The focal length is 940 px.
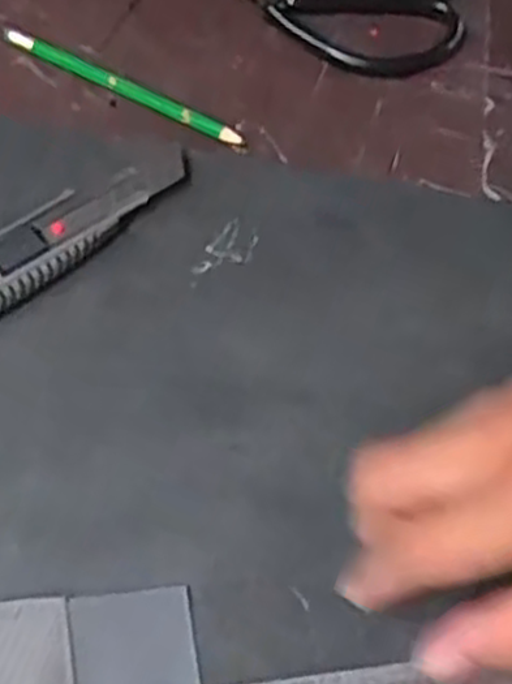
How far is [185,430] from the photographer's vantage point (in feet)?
1.28

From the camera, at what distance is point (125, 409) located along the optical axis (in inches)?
15.38

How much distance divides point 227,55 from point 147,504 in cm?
25.0

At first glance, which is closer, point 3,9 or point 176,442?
point 176,442

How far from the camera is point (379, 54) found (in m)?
0.51

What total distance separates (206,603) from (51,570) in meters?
0.06

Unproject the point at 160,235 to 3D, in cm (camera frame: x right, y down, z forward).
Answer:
(-4.4, -5.0, 43.3)

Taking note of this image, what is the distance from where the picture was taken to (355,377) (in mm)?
414

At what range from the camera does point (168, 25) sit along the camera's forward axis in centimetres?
49.9

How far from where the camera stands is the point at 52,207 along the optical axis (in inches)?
16.65

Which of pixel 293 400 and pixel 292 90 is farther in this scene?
pixel 292 90

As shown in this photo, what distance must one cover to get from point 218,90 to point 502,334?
189 mm

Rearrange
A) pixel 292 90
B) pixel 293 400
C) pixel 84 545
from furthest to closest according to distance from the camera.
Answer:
pixel 292 90, pixel 293 400, pixel 84 545

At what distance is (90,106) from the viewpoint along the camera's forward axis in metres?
0.47

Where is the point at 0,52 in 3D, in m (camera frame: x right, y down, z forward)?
(-0.134, -0.152, 0.477)

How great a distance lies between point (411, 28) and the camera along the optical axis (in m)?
0.51

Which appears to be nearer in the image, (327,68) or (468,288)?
(468,288)

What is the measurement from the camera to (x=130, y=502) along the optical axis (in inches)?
14.73

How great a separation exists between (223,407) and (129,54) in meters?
0.21

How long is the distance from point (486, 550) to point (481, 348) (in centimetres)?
14.9

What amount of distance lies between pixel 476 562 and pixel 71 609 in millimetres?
149

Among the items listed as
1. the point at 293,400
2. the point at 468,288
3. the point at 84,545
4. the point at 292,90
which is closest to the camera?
the point at 84,545

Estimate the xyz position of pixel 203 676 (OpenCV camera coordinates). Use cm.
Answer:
(-2.0, 12.5, 35.2)
